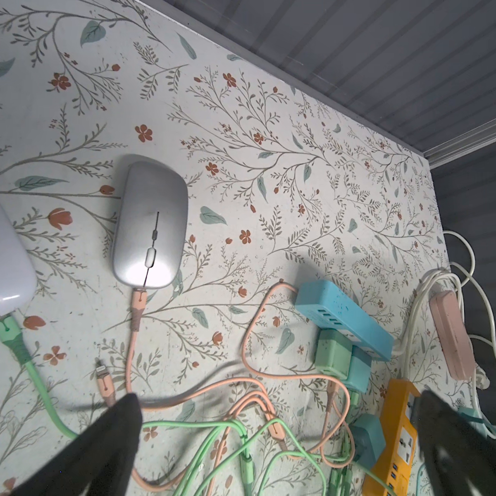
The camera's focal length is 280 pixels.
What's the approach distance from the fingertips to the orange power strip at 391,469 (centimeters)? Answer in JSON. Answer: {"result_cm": 13.6}
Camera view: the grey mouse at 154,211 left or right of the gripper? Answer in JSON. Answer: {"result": "left"}
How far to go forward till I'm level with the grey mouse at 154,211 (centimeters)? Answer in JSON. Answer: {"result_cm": 16.5}
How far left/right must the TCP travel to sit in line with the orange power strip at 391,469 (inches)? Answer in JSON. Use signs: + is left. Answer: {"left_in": -5.8}
